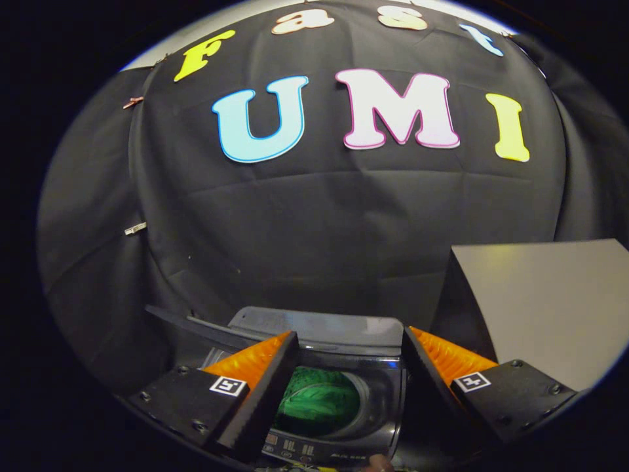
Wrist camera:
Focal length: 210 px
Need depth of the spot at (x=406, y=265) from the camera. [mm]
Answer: around 653 millimetres
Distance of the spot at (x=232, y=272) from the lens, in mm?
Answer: around 768 millimetres
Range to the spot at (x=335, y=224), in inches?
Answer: around 25.1 inches
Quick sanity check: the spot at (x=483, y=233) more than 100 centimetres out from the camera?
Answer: no
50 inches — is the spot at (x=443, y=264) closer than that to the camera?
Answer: yes
